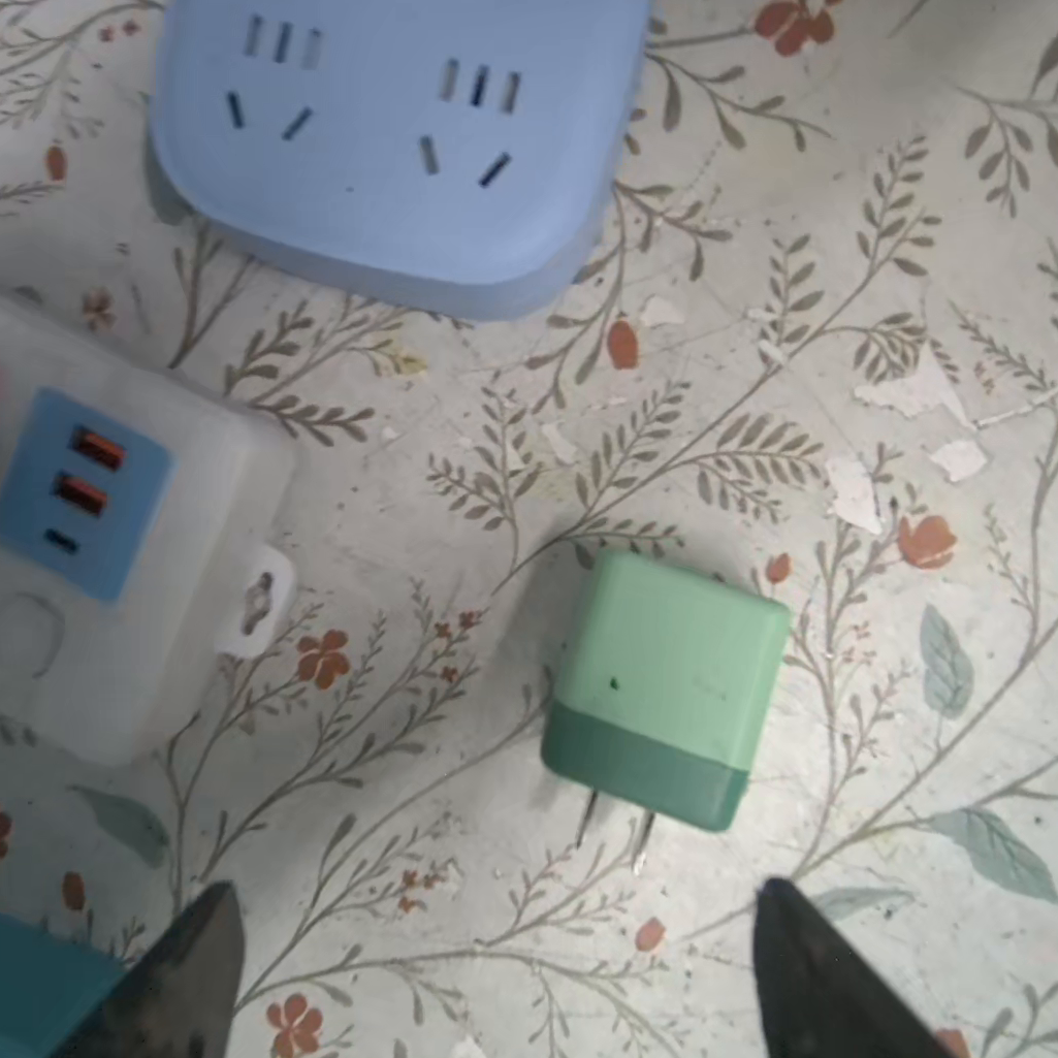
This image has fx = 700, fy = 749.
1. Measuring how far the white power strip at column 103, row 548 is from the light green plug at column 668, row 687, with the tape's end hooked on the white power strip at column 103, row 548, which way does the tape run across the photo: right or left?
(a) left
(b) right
b
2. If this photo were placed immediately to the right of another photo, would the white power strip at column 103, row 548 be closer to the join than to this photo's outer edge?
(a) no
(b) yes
b
